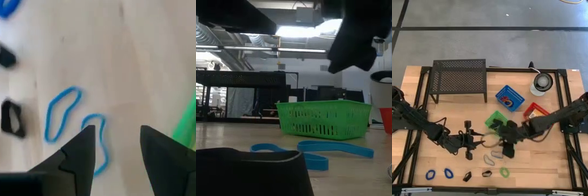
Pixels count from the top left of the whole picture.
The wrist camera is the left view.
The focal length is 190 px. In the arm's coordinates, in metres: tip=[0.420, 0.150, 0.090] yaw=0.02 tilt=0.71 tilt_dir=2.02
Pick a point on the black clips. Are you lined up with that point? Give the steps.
Black clips: pixel (12, 117)
Spot straight below the gripper: (143, 143)
Error right in the picture ≈ -0.166 m
Error up in the picture ≈ 0.035 m
Picture right, in the arm's axes = (cos(yaw), sin(yaw)) = (cos(0.02), sin(0.02)) = (1.000, 0.020)
Picture up, in the arm's axes = (-sin(yaw), cos(yaw)) = (-0.020, 1.000)
Move = error right × picture right + error up × picture up = -0.166 × (1.000, 0.020) + 0.035 × (-0.020, 1.000) = (-0.167, 0.032) m
Target = tip + move = (0.420, 0.150) + (-0.167, 0.032) = (0.253, 0.182) m
Distance to move = √((-0.167)² + 0.032²) = 0.170 m
Lined up (within 0.02 m)? 0.170 ≥ 0.02, so no
